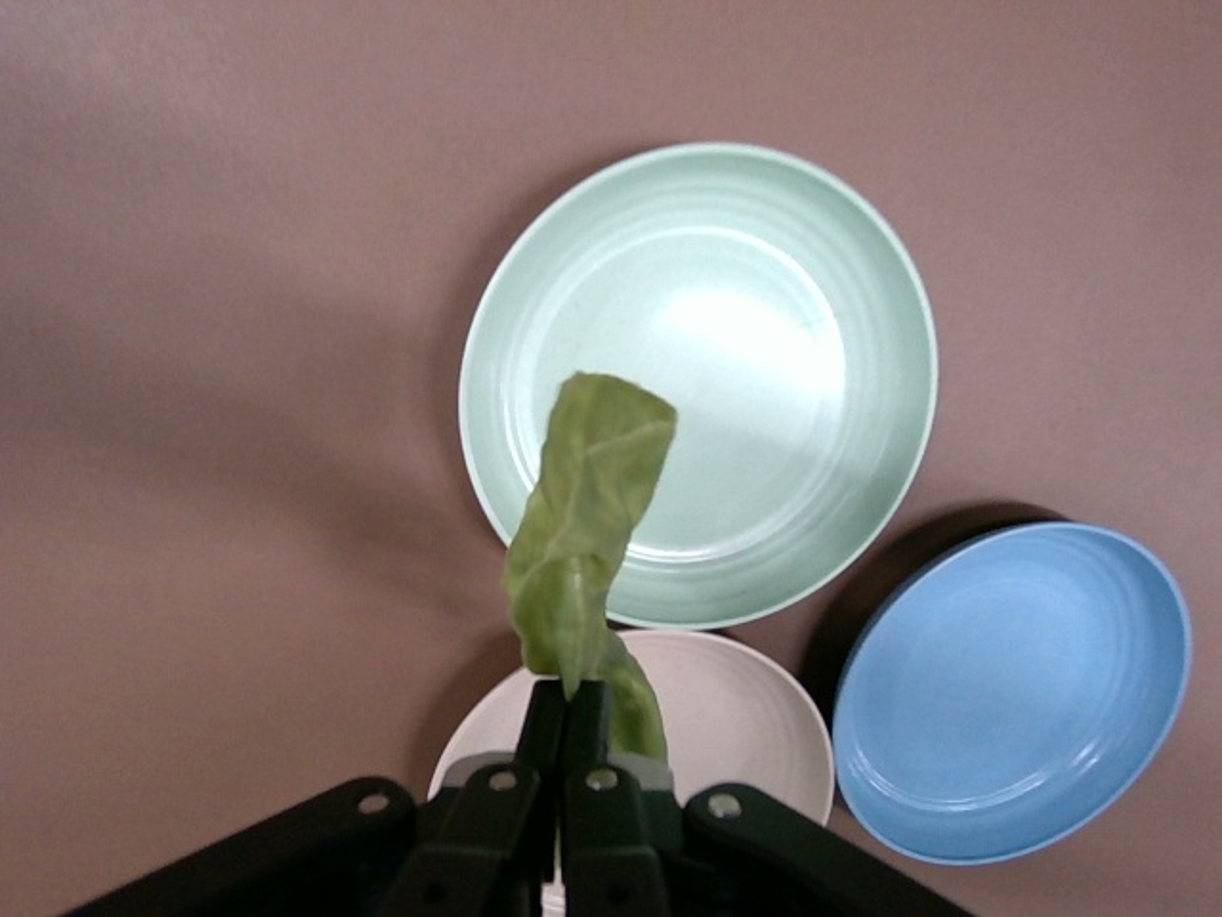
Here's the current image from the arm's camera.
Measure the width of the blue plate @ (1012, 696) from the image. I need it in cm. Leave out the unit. 19.4
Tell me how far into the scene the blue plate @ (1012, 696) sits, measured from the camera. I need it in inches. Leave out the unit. 15.4
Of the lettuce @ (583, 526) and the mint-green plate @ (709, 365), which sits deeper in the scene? mint-green plate
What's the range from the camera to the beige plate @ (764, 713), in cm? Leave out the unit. 36.6
